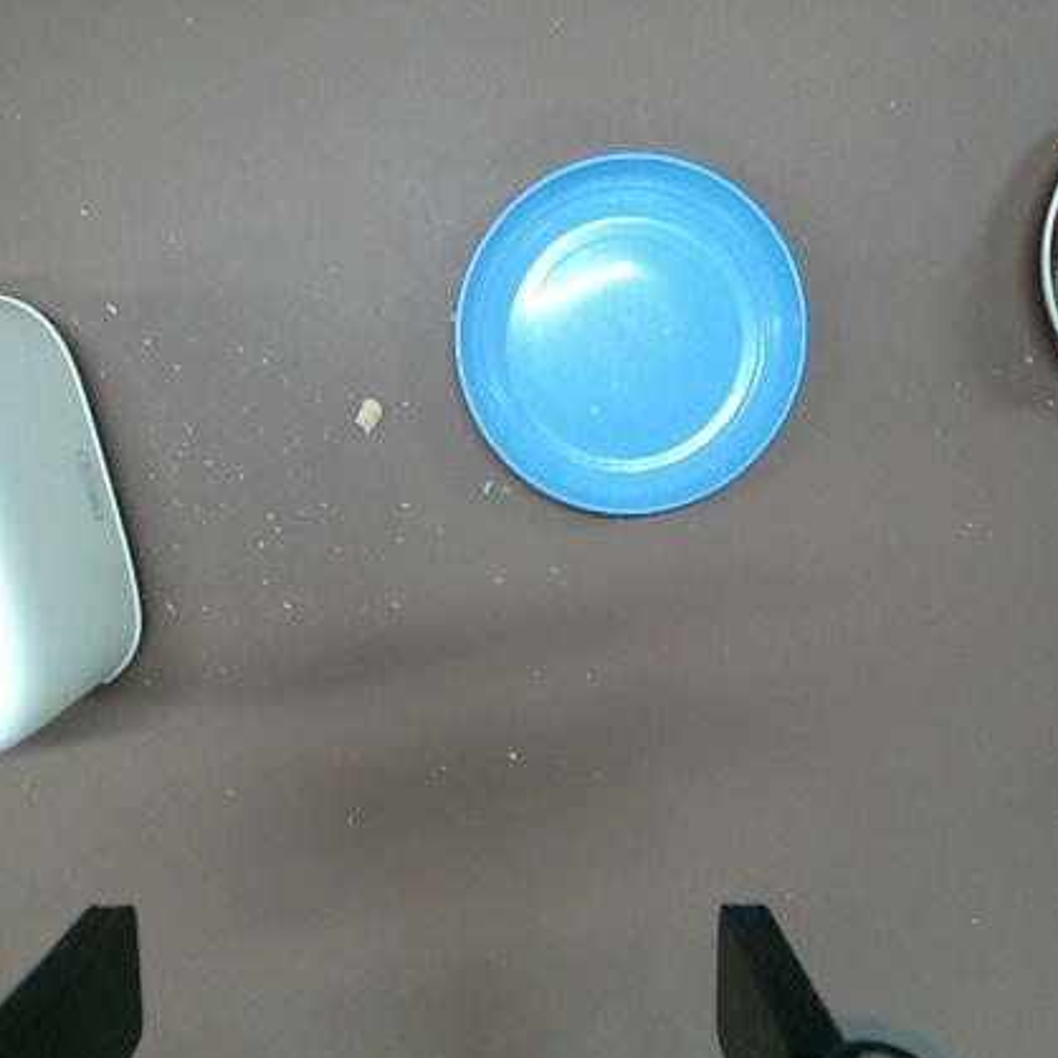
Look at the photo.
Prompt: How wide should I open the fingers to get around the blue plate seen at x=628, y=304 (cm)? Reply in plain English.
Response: The estimated width of the blue plate seen at x=628, y=304 is 19.9 cm.

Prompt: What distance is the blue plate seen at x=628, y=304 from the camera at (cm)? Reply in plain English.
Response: The image puts the blue plate seen at x=628, y=304 at a depth of 56.1 cm.

